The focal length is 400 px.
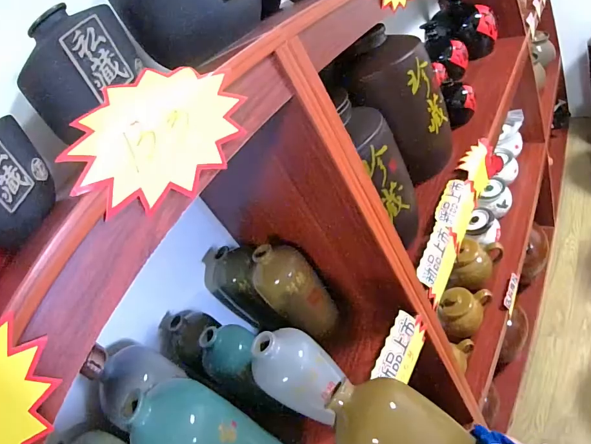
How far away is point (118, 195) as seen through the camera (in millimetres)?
255

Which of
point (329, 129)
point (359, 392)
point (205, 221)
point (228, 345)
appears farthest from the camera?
point (205, 221)

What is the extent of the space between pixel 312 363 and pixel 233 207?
29.3cm

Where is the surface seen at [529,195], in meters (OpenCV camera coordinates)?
(0.881, -0.130, 1.333)

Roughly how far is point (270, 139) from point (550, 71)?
2.25 metres

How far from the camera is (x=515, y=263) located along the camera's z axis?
1.11 meters

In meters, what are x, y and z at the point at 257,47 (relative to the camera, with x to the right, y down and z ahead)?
(-0.042, -0.158, 0.336)

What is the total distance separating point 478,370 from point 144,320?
84.8cm

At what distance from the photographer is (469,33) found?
46.28 inches

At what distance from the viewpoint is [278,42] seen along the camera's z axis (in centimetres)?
35.6

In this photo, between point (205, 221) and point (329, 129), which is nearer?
point (329, 129)

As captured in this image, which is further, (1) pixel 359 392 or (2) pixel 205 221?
(2) pixel 205 221

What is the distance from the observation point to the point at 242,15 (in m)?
0.42

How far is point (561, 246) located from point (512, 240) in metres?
0.75

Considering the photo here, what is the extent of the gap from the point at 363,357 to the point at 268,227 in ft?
0.82

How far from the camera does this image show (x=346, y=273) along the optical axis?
0.58 m

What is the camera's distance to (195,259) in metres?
0.65

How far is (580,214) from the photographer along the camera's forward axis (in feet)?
5.81

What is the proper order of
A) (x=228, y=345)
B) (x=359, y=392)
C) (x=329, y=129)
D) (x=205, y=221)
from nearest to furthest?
(x=359, y=392) → (x=329, y=129) → (x=228, y=345) → (x=205, y=221)

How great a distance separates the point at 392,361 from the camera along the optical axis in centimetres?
52.5

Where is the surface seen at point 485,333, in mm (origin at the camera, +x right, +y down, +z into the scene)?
(531, 308, 994)

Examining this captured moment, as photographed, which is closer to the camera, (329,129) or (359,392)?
(359,392)

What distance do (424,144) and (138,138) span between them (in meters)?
0.60
